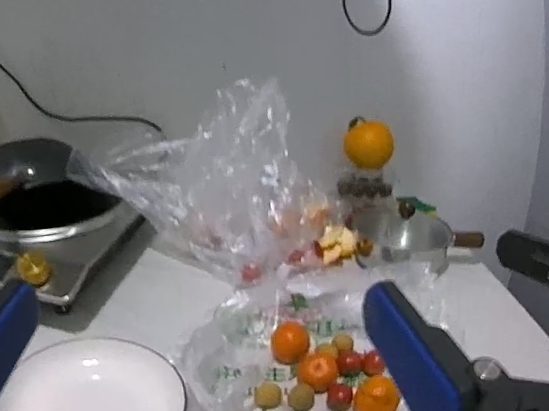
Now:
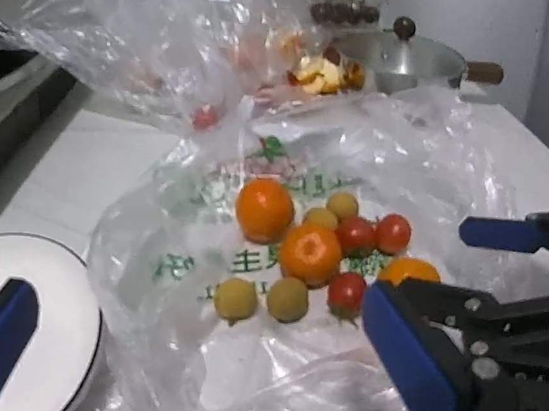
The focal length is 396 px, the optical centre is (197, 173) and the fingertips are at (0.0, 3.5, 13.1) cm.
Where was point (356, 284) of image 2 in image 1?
[346, 392]
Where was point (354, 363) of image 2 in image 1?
out of view
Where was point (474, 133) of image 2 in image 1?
[435, 292]
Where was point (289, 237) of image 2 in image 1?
[305, 360]
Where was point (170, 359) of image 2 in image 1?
out of view
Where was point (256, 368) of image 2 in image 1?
out of view
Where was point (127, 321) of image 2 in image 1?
[208, 397]
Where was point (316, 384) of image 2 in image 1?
out of view
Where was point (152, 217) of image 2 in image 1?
[217, 340]
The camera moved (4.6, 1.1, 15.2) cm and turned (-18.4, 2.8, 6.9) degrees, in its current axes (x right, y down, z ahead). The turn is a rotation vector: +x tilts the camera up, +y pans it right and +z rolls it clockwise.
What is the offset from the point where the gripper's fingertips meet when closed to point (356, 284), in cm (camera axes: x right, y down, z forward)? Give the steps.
Match in image 1: (346, 392)
Lens distortion: too large to triangulate
Estimated depth ≈ 21.9 cm
Right of the camera ≈ 9.6 cm
Down from the camera ≈ 6.7 cm
From the fingertips = (right, down, depth) - fingertips = (9.6, 6.7, 21.9) - (0.0, 3.5, 13.1) = (9.6, 3.2, 8.8) cm
Between the fingers? no
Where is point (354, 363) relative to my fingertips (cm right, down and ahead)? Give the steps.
Match in image 1: out of view, so can't triangulate
Estimated depth ≈ 19.4 cm
Right of the camera ≈ 9.0 cm
Down from the camera ≈ 10.9 cm
From the fingertips = (right, down, depth) - fingertips = (9.0, 10.9, 19.4) - (0.0, 3.5, 13.1) = (9.0, 7.4, 6.3) cm
Between the fingers? no
